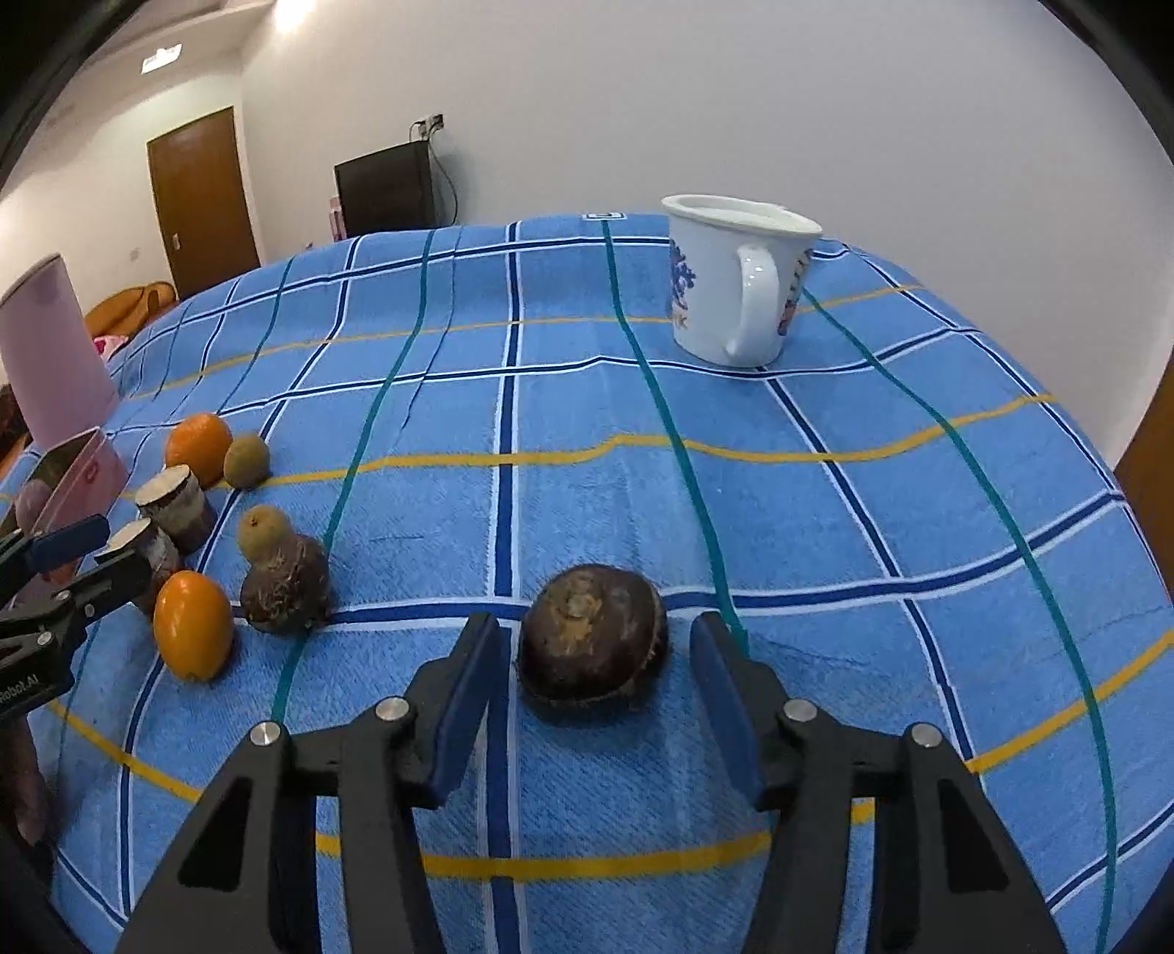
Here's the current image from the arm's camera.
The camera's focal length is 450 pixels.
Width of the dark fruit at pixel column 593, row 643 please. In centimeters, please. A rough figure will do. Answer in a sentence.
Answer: That'd be about 4cm.
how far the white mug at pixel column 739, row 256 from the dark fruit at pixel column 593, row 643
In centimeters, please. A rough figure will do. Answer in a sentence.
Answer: It's about 21cm.
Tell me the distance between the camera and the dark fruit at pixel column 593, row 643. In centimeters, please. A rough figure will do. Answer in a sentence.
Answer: It's 11cm away.
